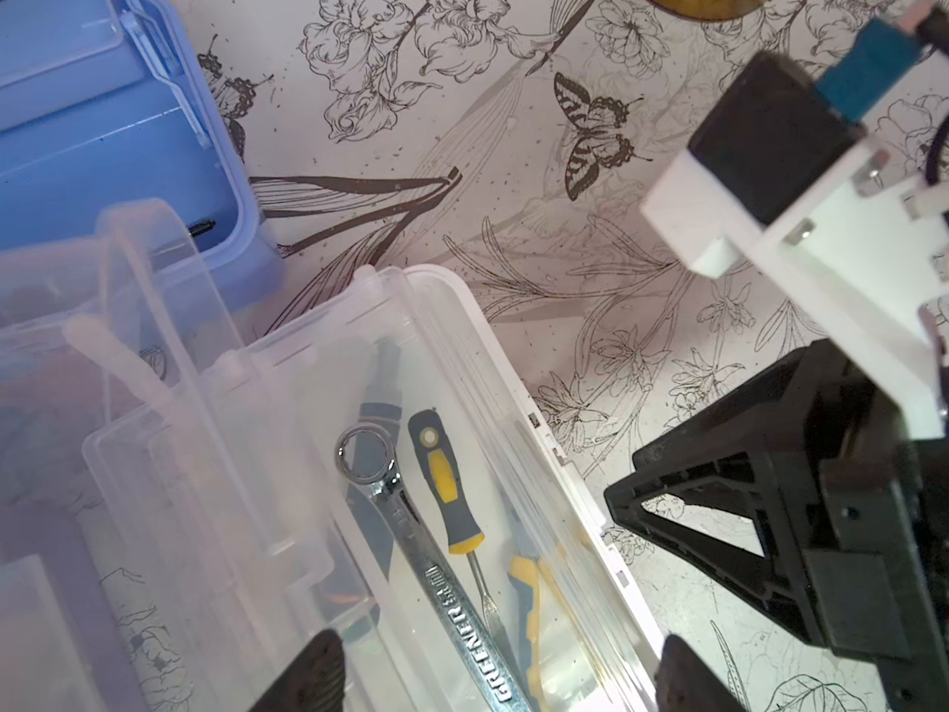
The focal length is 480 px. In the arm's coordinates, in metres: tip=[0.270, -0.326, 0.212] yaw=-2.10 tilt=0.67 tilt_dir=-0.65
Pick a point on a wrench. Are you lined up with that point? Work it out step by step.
Wrench: at (432, 562)
Where the gripper would land if lowered vertically: (476, 551)
Gap right in the picture ≈ -0.024 m
Gap up in the picture ≈ -0.003 m
Picture right, in the arm's axes = (cos(yaw), sin(yaw)) = (cos(-2.10), sin(-2.10)) = (-0.505, -0.863)
Picture up, in the arm's axes = (-sin(yaw), cos(yaw)) = (0.863, -0.505)
Move = gap right * picture right + gap up * picture up = -0.024 * (-0.505, -0.863) + (-0.003) * (0.863, -0.505) = (0.010, 0.022) m
Target = tip + move = (0.270, -0.326) + (0.010, 0.022) = (0.280, -0.304) m
Length of the move = sqrt(0.010^2 + 0.022^2) = 0.024 m
Lined up (within 0.02 m)? 0.024 >= 0.02, so no
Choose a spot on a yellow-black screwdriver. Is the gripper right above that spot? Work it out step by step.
Yellow-black screwdriver: at (443, 480)
Where the gripper would land if lowered vertically: (476, 551)
Gap right in the picture ≈ -0.019 m
Gap up in the picture ≈ 0.038 m
Picture right, in the arm's axes = (cos(yaw), sin(yaw)) = (cos(-2.10), sin(-2.10)) = (-0.505, -0.863)
Picture up, in the arm's axes = (-sin(yaw), cos(yaw)) = (0.863, -0.505)
Move = gap right * picture right + gap up * picture up = -0.019 * (-0.505, -0.863) + 0.038 * (0.863, -0.505) = (0.042, -0.003) m
Target = tip + move = (0.270, -0.326) + (0.042, -0.003) = (0.312, -0.329) m
Length of the move = sqrt(0.042^2 + (-0.003)^2) = 0.042 m
Lined up (within 0.02 m)? 0.042 >= 0.02, so no
